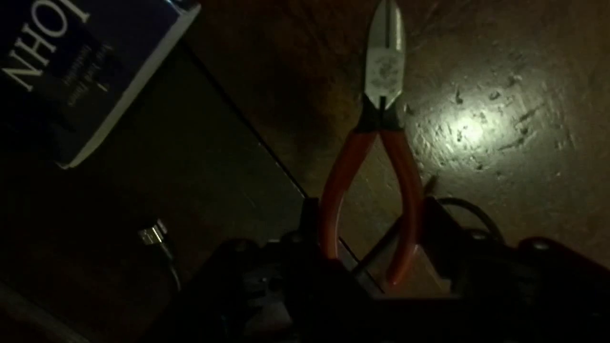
Let me know the depth of the point at (450, 101). [cm] Roughly is fine.

about 21 cm

Let me know the depth of the point at (118, 16). [cm] Roughly is fine.

about 15 cm

Let me know the depth of the point at (421, 98). [cm] Roughly is fine.

about 21 cm

Let me know the depth of the point at (564, 162). [cm] Roughly is fine.

about 23 cm

Let me know the depth of the point at (368, 118). [cm] Roughly is fine.

about 14 cm

Let me know the depth of the point at (369, 288). [cm] Roughly is fine.

about 27 cm

Camera-to-point at (259, 231) range (cm)? Roughly is fine.

about 24 cm

